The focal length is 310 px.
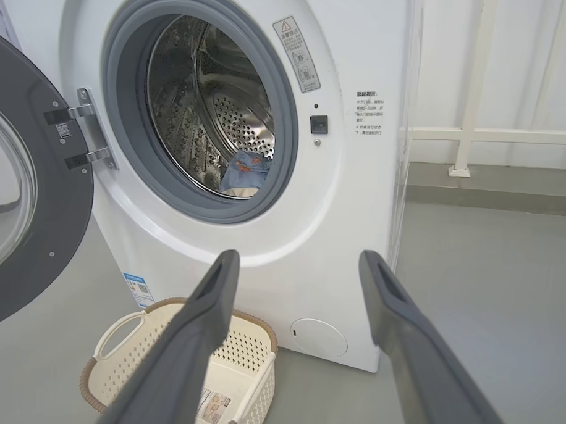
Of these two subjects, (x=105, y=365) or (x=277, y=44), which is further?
(x=105, y=365)

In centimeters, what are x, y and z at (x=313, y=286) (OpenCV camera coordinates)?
(4.8, 11.6, 47.8)

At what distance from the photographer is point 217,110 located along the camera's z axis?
754 mm

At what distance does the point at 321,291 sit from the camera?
1.561 ft

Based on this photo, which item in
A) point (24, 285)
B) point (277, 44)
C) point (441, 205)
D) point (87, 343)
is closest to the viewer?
point (277, 44)

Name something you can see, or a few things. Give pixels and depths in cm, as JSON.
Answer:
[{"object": "white railing", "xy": [544, 138], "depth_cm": 92.3}, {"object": "washing machine", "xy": [352, 235], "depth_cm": 40.4}]

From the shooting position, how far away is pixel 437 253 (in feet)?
2.767

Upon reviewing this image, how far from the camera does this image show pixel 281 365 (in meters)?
0.585

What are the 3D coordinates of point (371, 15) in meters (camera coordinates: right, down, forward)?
(0.083, -0.184, 0.277)

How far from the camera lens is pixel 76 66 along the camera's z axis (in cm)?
46.2

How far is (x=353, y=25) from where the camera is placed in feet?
0.941

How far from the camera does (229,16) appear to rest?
340 millimetres

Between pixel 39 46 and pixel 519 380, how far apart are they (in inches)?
37.53

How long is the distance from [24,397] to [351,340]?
2.117 feet

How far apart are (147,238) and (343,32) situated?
1.591ft

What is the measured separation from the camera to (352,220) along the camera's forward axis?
392mm

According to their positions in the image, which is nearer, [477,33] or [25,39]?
[25,39]

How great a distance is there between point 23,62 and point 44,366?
609 millimetres
